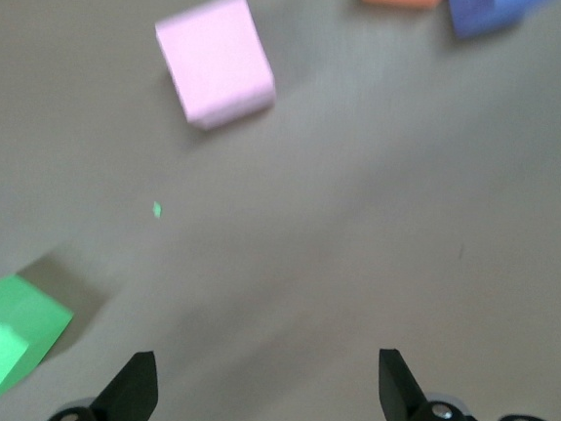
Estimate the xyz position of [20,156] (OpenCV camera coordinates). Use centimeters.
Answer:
(-21.0, -4.3, 31.1)

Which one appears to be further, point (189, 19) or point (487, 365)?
point (487, 365)

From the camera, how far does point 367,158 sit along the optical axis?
31.1cm

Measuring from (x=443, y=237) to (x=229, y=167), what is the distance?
191 millimetres

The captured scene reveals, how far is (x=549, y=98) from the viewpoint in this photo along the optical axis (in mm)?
306

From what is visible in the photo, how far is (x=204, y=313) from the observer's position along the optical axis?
326mm

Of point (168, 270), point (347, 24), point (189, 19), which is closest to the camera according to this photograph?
point (189, 19)

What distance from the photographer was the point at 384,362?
135mm

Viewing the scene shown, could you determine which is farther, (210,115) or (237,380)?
(237,380)

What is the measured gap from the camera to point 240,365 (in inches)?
13.03

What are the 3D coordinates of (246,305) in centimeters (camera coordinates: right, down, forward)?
(-2.9, 8.2, 32.5)

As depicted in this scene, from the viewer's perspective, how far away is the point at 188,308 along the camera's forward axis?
325mm

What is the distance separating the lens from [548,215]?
0.32 m

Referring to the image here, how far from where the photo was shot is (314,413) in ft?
1.10

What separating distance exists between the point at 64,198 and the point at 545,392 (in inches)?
18.06

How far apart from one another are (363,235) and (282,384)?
15.1 centimetres

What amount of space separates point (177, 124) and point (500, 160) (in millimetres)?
270

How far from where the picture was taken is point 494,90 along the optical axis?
305mm

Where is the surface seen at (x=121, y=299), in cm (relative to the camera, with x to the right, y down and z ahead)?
(-13.6, 7.6, 32.4)

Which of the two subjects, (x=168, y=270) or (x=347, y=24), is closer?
(x=347, y=24)

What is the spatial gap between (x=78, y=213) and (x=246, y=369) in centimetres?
19.5

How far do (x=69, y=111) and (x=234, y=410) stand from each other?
290 mm

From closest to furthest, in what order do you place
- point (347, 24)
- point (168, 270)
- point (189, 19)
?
point (189, 19) < point (347, 24) < point (168, 270)
